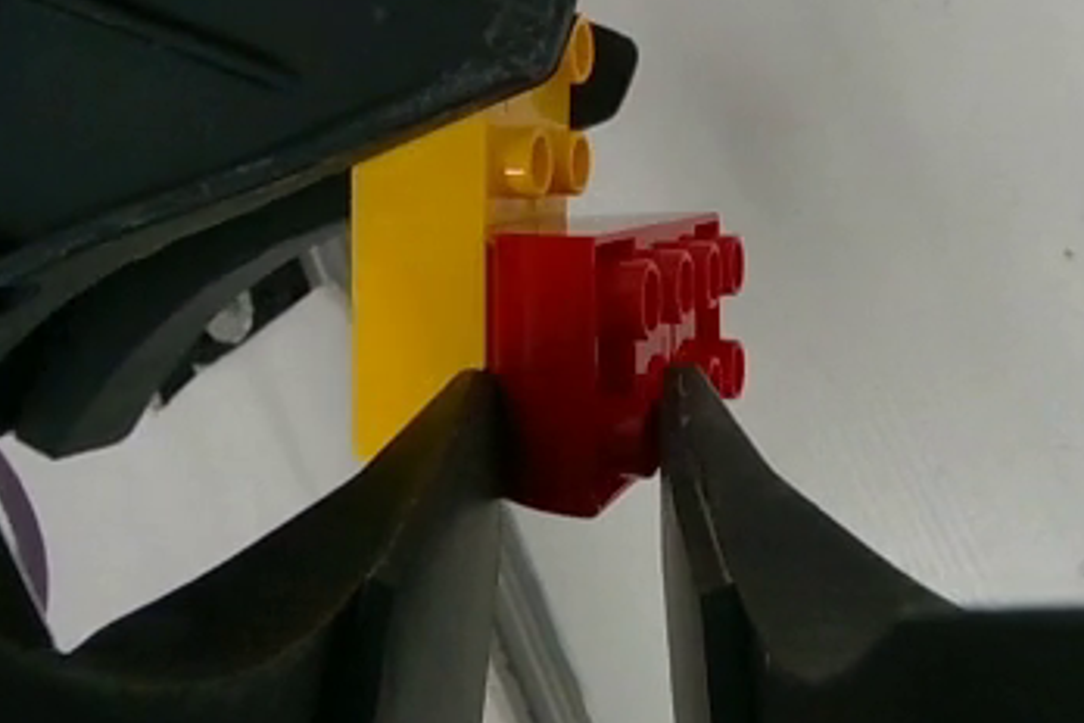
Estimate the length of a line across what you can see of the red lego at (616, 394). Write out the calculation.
Physical size ≈ 3.4 cm
Endpoints: (616, 222), (616, 497)
Apparent size = 497 - 222 = 275 px
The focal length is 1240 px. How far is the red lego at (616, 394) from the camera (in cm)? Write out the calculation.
Depth = focal length × physical size / apparent size = 1240 × 3.4 / 275 = 15.3 cm
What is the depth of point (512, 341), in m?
0.151
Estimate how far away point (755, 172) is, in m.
0.396
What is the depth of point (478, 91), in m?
0.150
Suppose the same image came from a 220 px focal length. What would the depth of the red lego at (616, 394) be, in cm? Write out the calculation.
Depth = focal length × physical size / apparent size = 220 × 3.4 / 275 = 2.7 cm
